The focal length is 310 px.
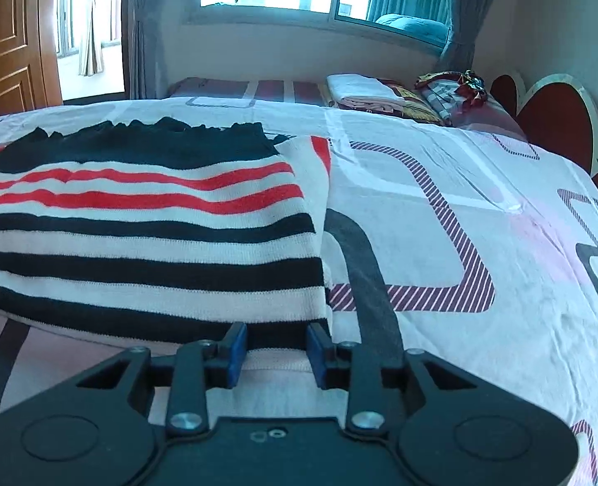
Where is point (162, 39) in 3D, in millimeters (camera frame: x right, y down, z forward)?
(-765, -1202, 1377)

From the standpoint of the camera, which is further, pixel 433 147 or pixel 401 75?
pixel 401 75

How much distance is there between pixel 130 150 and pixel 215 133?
0.10 m

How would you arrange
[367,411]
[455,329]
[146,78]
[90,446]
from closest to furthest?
1. [90,446]
2. [367,411]
3. [455,329]
4. [146,78]

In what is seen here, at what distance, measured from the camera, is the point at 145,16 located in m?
1.20

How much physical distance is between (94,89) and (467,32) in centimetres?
329.4

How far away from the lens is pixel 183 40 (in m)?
1.42

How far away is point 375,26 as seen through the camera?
1.50 m

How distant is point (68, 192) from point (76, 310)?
12.1 cm

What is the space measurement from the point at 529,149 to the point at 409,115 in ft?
2.45

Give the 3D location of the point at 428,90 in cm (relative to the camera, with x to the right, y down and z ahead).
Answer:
(70.6, -83.0, 142.8)

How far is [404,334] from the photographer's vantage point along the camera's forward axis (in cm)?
17.0

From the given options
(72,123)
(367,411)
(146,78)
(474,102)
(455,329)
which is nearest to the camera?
(367,411)

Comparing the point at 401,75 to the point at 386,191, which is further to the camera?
the point at 401,75

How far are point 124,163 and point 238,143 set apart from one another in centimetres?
11.3

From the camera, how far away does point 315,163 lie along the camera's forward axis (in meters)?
0.28

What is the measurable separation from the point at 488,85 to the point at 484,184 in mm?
1884

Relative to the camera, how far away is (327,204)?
25.6 centimetres

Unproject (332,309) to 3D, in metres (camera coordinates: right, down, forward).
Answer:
(0.020, 0.039, 0.178)

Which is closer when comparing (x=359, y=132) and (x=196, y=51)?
(x=359, y=132)

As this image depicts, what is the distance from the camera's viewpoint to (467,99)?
1.18 m

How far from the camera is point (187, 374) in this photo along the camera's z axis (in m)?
0.07

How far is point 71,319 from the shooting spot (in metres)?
0.13
